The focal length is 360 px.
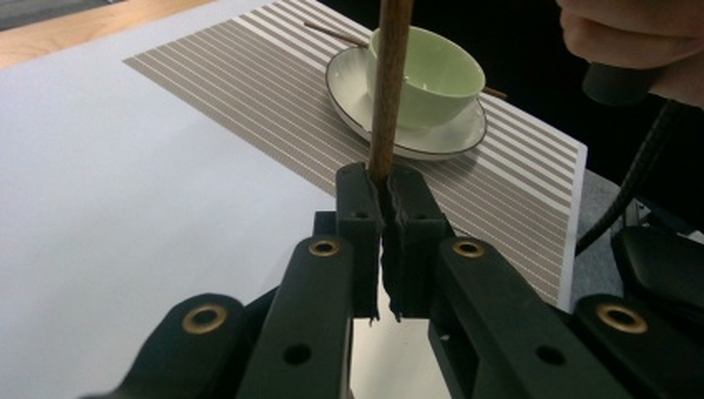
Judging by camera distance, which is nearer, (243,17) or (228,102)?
(228,102)

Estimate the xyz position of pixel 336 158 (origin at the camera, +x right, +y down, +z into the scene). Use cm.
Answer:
(-1.4, -3.8, 33.7)

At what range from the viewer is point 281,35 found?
0.446m

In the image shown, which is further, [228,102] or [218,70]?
[218,70]

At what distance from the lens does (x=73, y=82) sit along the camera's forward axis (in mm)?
311

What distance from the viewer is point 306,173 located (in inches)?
12.42

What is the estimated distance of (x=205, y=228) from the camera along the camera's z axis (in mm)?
258

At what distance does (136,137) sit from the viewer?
29.2 centimetres

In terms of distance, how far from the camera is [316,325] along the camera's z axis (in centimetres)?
5.6

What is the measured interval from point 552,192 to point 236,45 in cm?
38.8

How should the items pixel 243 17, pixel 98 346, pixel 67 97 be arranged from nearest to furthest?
pixel 98 346 → pixel 67 97 → pixel 243 17

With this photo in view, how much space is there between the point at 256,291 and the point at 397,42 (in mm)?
199

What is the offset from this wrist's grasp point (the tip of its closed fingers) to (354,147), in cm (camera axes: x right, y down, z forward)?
(-0.2, -4.6, 24.5)

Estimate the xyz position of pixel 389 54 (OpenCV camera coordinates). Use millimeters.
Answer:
(9, -34, 83)

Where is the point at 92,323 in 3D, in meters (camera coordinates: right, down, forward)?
(-0.147, 0.070, 0.203)

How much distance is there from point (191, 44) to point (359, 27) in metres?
0.240

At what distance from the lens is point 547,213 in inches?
14.46

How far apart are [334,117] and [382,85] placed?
291 mm

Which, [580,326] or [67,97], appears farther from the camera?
[67,97]

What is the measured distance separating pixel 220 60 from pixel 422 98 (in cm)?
22.0

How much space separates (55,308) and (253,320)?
20.9 centimetres

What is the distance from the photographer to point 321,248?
0.080 meters

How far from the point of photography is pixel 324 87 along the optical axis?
0.401m

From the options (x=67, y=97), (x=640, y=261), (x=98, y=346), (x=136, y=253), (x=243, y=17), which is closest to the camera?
(x=98, y=346)

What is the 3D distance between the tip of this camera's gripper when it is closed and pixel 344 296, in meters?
0.050

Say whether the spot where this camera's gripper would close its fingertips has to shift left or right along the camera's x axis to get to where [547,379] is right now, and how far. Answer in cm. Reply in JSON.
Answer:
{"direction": "right", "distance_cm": 2.0}

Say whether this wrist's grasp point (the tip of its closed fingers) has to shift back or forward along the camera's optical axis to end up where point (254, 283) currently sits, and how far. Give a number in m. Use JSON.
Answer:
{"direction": "forward", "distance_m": 0.135}
